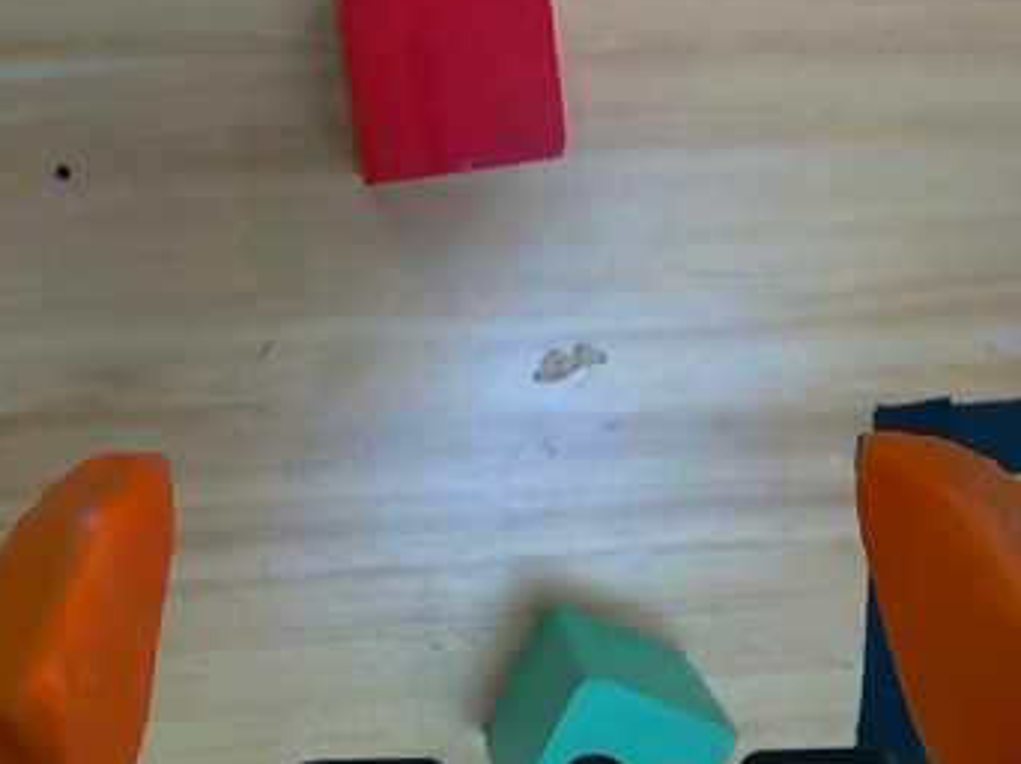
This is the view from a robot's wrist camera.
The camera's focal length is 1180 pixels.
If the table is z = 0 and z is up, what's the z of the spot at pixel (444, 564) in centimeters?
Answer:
0.0 centimeters
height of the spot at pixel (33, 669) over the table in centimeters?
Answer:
18.2 centimeters
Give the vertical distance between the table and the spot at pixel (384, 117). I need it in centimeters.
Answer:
4.1 centimeters
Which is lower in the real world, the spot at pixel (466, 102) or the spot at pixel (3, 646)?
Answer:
the spot at pixel (466, 102)
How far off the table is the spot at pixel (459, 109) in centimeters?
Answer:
4.1 centimeters
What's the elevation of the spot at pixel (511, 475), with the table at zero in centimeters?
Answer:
0.0 centimeters
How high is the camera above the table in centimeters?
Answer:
27.2 centimeters
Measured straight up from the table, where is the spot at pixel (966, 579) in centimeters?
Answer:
17.3 centimeters
